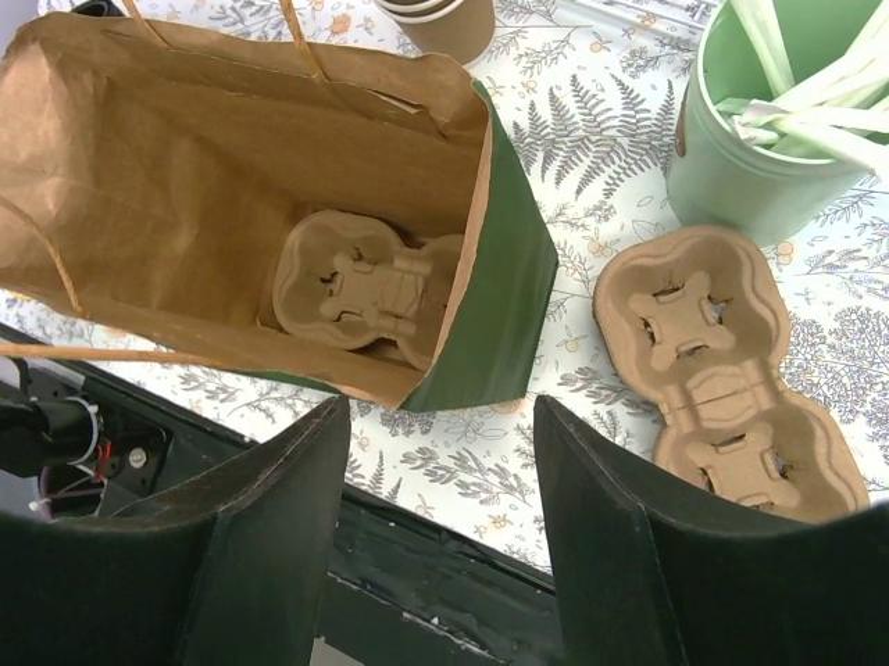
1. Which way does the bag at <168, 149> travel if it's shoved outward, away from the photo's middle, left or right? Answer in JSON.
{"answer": "left"}
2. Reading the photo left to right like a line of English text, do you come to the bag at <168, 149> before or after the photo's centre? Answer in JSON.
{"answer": "before"}
